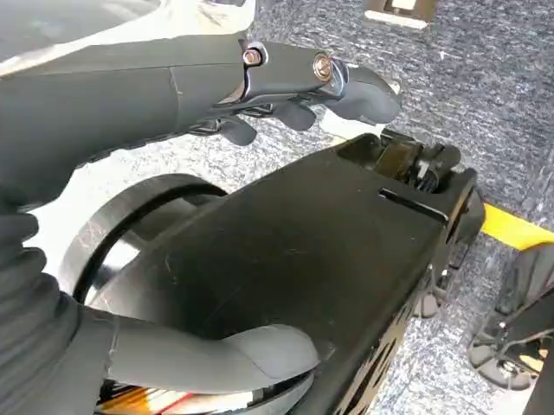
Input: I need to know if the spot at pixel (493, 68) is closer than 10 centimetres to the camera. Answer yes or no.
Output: No.
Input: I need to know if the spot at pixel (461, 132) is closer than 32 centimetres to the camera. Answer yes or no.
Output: Yes.
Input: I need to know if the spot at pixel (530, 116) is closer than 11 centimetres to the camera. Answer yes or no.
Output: No.
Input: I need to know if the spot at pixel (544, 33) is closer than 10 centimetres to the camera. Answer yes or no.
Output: No.
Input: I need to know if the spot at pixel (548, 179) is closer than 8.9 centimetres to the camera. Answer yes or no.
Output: No.
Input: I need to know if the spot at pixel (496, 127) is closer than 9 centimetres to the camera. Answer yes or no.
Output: No.
